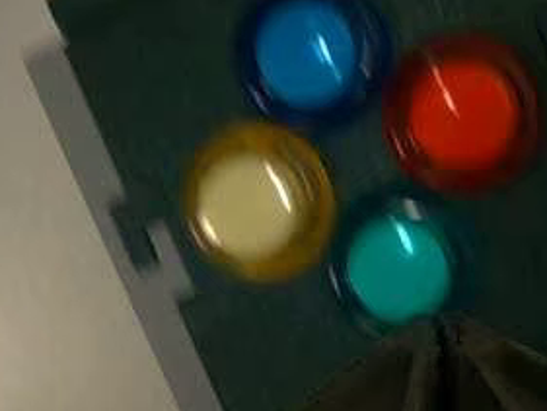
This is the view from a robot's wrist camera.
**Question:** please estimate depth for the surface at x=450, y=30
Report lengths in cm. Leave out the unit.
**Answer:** 16.5

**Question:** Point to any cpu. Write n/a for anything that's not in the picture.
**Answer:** n/a

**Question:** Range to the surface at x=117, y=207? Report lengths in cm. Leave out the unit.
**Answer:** 18.9

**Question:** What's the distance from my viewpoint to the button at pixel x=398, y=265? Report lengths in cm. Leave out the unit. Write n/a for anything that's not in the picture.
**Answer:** 16.6

